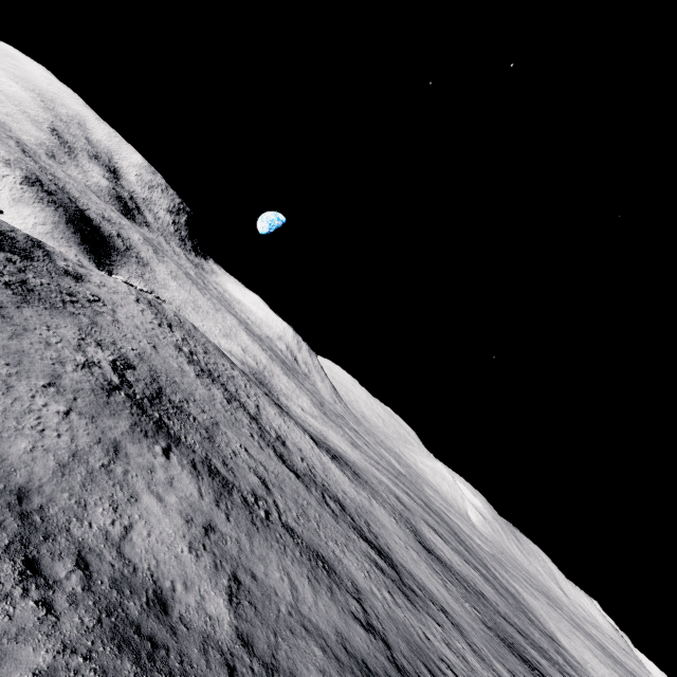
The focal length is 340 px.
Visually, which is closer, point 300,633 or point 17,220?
point 300,633

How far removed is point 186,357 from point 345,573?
2493cm

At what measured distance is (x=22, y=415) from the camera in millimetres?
10086

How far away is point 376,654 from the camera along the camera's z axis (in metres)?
12.7

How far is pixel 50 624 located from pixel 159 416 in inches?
492

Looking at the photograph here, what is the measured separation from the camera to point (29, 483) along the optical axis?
829 cm

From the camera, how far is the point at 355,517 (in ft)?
100

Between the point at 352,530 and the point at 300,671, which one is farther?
the point at 352,530

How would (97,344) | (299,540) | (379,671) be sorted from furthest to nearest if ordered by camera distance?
(97,344)
(299,540)
(379,671)

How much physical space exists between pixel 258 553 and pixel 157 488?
4573 mm

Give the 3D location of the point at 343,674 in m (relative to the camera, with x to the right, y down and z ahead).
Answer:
(0.14, 10.06, 10.14)

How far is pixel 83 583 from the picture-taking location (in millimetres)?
6930

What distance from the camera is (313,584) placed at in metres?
13.9

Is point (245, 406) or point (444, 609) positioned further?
point (245, 406)

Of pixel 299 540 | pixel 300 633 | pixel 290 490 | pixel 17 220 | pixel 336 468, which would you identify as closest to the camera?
pixel 300 633

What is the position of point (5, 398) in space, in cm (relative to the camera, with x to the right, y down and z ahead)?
(-1003, 180, 1020)

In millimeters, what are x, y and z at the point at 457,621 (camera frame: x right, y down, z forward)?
(8866, 21081, 25219)

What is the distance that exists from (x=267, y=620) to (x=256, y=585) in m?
1.33

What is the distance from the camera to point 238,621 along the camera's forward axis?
9.05m

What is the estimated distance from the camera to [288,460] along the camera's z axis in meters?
29.9

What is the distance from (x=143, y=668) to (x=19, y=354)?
1215cm

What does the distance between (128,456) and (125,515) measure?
314 centimetres

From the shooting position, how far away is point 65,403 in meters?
12.1
